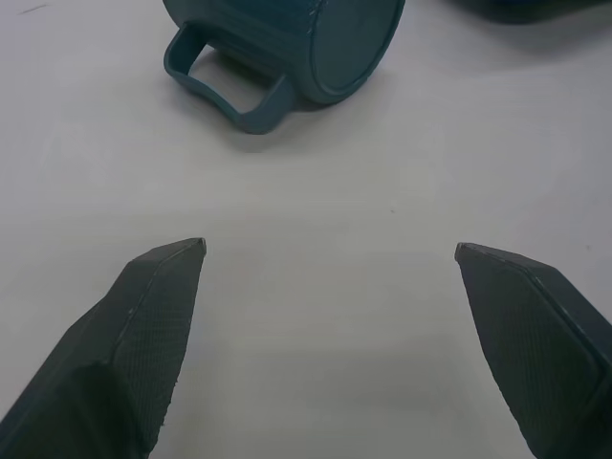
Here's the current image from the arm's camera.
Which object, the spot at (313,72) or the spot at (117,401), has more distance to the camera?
spot at (313,72)
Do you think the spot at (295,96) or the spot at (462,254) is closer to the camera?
spot at (462,254)
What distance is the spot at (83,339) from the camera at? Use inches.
2.3
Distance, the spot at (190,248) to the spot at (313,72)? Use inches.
3.8
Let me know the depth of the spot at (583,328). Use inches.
2.4
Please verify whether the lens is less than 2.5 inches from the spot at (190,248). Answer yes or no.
No
